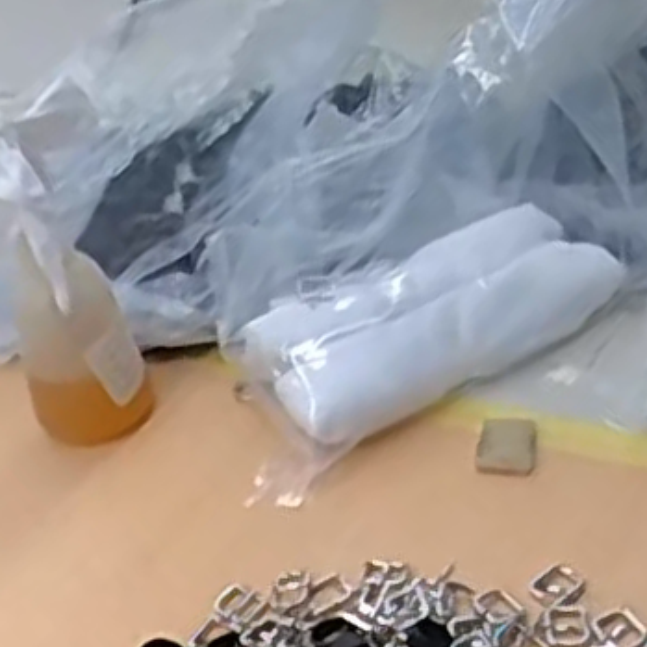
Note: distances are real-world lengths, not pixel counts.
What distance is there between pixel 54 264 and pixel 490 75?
0.24 meters

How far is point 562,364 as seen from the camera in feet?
2.12

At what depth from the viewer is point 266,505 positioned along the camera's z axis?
1.920 feet

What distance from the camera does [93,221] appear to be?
78.6 centimetres

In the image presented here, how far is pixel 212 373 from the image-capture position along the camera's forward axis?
2.191ft

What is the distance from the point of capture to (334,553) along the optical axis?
546mm

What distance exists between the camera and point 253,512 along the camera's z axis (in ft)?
1.92

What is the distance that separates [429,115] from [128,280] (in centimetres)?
19.9

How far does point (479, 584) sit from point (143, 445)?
21.4 centimetres

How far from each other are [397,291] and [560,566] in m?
0.19

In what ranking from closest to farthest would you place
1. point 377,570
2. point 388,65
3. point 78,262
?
point 377,570, point 78,262, point 388,65

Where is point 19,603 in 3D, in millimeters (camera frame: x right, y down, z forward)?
(-146, 135, 544)

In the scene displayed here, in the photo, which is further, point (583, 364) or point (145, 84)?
point (145, 84)

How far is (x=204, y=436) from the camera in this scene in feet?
2.07

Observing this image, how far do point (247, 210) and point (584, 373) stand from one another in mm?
218

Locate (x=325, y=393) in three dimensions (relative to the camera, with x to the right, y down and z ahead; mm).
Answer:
(1, 37, 600)

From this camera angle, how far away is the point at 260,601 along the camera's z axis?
52.7 centimetres

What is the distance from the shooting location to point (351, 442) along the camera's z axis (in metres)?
0.61

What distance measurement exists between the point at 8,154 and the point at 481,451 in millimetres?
276

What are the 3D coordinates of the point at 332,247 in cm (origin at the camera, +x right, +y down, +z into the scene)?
(0.6, -4.5, 69.2)

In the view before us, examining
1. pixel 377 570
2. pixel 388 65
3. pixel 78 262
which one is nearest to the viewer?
pixel 377 570

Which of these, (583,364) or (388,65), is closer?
(583,364)
